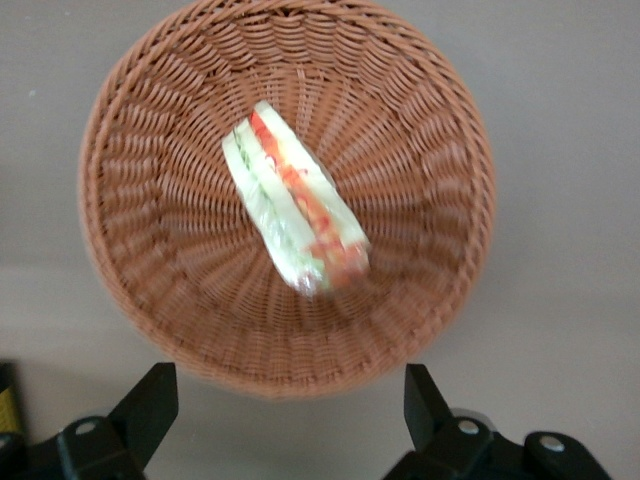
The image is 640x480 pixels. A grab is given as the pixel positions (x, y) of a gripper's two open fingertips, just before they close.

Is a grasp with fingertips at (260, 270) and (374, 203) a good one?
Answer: Yes

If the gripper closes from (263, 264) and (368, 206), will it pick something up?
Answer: Yes

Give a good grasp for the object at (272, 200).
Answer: [[262, 260], [357, 192]]

